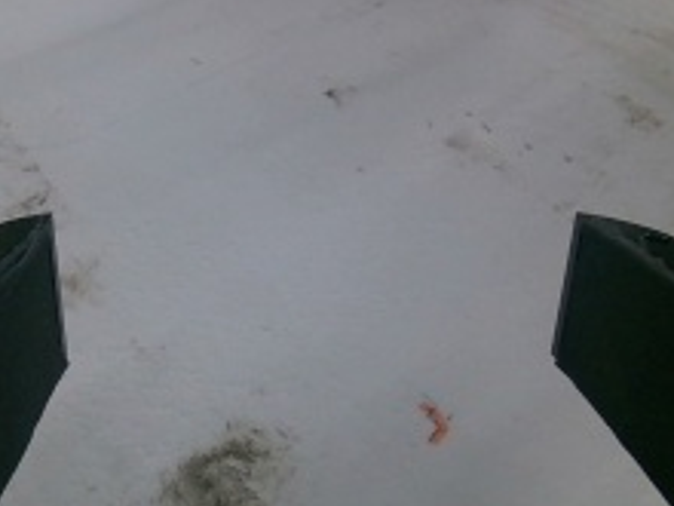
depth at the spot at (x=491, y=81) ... 27.7 cm
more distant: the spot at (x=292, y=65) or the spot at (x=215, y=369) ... The spot at (x=292, y=65)
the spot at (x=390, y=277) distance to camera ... 20.3 cm
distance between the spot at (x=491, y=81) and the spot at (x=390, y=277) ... 11.6 cm
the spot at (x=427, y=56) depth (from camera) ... 28.6 cm
